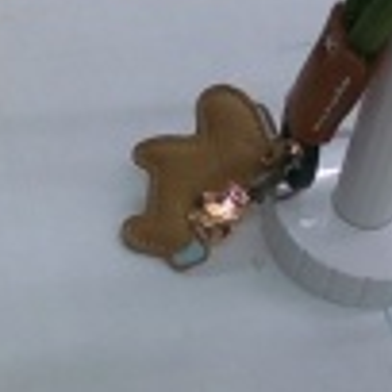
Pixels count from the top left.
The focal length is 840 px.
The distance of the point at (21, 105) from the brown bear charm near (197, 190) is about 76 millimetres.
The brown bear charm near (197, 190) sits 252 millimetres from the camera.
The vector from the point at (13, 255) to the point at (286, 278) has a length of 82 millimetres.
